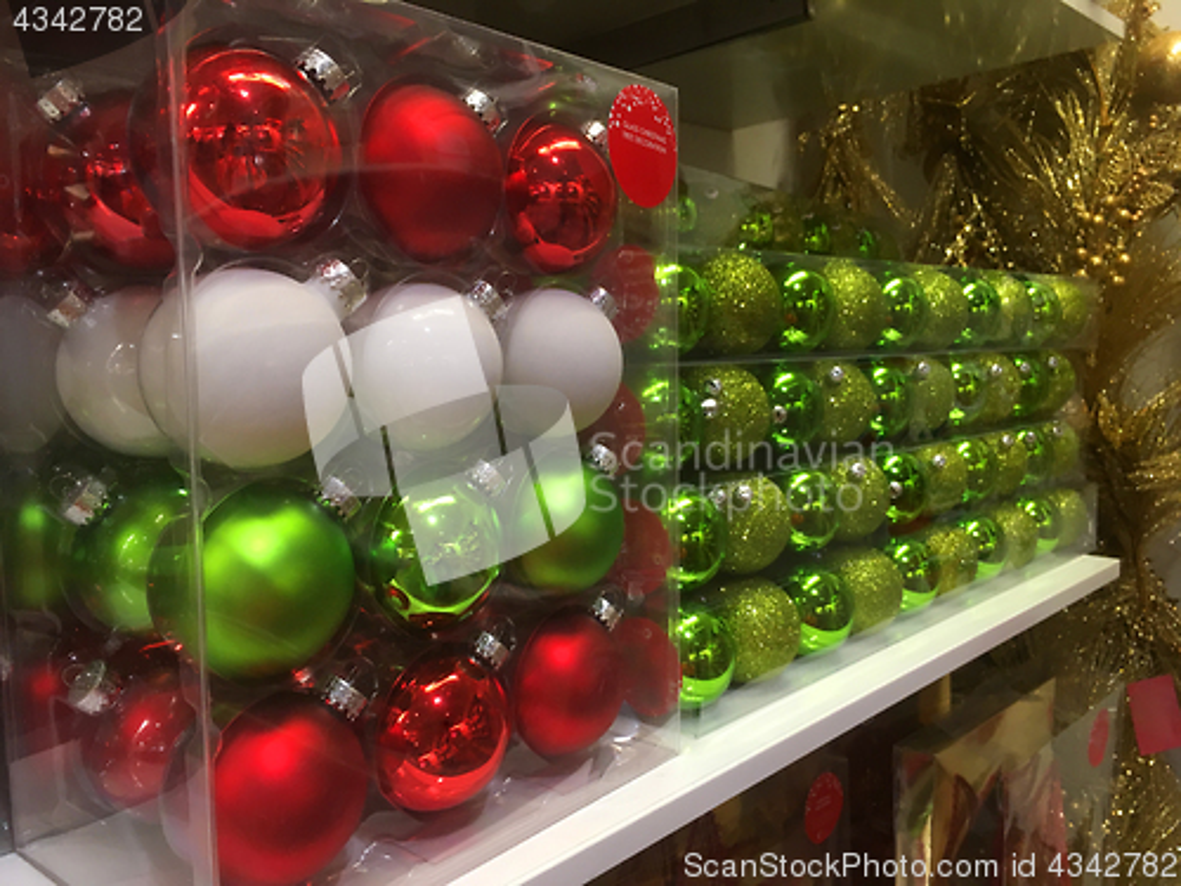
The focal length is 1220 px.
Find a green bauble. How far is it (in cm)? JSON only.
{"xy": [256, 582], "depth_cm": 40.3}
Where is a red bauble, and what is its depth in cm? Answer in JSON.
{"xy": [258, 147], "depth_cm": 39.8}
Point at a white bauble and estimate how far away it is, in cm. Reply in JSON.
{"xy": [109, 374], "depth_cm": 44.8}
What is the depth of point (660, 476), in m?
0.565
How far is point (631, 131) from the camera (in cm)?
53.4
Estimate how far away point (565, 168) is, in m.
0.488
